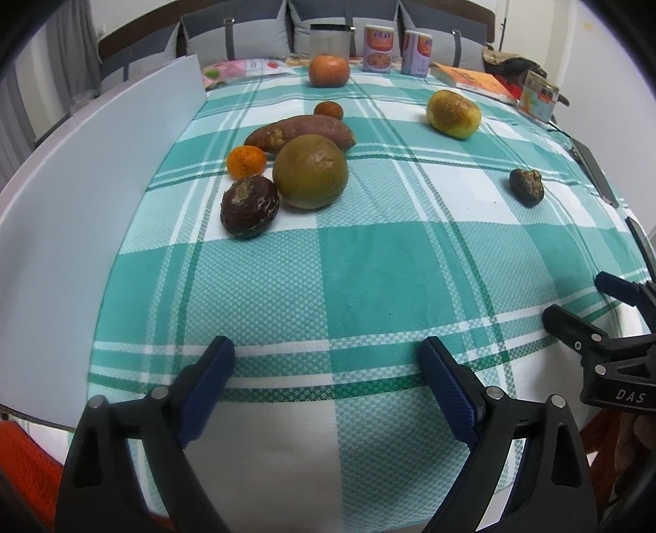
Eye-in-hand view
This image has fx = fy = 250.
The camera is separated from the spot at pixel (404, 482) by 7.7 centimeters.
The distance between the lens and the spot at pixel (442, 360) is 8.8 centimeters.
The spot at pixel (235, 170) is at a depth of 17.8 centimeters.
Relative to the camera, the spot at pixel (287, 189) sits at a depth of 14.5 centimeters.
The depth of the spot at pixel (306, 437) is 9.2 centimeters.
